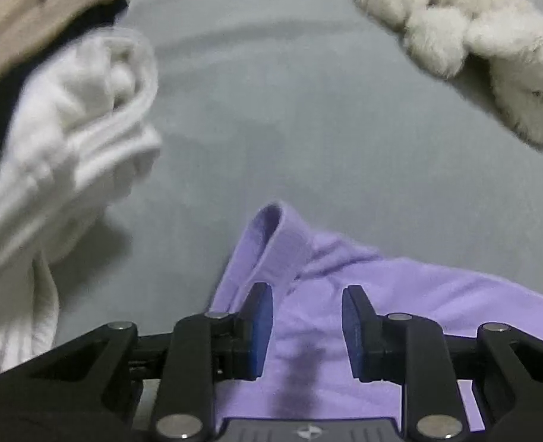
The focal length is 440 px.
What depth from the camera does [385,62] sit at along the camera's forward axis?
1.194ft

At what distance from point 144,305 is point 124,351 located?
0.348 ft

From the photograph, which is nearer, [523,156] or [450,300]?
[450,300]

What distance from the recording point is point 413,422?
0.061 meters

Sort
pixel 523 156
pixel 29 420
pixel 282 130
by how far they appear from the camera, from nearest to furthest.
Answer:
pixel 29 420 < pixel 282 130 < pixel 523 156

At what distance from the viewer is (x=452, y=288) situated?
0.230 meters

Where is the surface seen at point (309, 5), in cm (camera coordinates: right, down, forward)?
(3.3, -19.9, 37.6)

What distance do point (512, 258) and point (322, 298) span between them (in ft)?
0.547

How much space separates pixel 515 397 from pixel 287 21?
1.140ft

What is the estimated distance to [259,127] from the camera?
0.268 meters

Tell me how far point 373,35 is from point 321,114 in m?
0.149

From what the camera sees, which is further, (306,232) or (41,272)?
(306,232)

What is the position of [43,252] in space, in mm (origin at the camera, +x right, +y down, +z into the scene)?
(-89, 13, 156)

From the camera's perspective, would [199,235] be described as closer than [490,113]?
Yes

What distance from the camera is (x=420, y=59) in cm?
37.9

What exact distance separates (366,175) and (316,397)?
0.486ft

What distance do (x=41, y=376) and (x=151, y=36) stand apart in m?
0.262

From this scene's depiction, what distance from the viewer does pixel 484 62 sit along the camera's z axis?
16.08 inches

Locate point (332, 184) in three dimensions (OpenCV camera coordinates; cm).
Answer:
(3.6, -2.2, 26.1)

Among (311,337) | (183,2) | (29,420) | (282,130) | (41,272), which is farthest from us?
(183,2)

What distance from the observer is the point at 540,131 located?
0.376m

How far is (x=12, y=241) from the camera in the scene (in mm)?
115

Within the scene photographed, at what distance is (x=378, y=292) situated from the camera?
0.211 metres
